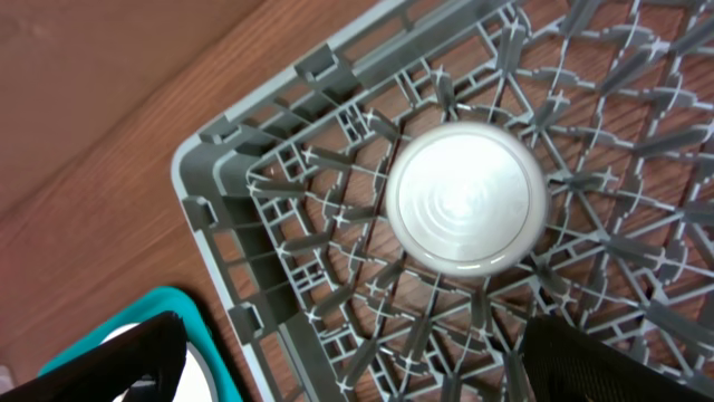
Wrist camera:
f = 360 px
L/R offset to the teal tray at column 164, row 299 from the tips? 0.219 m to the left
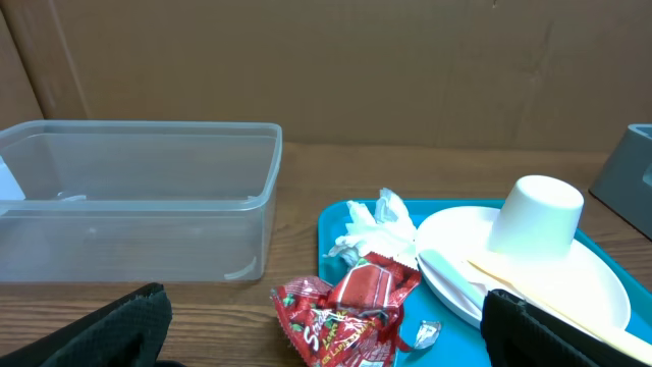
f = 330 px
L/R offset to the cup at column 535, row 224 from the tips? 0.197 m to the right
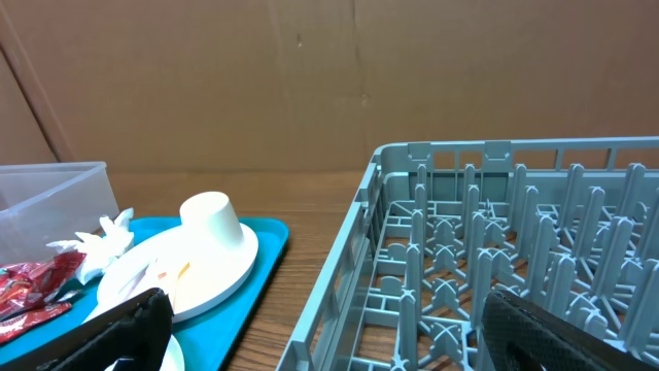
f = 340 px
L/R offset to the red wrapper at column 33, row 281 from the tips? 0.335 m to the left
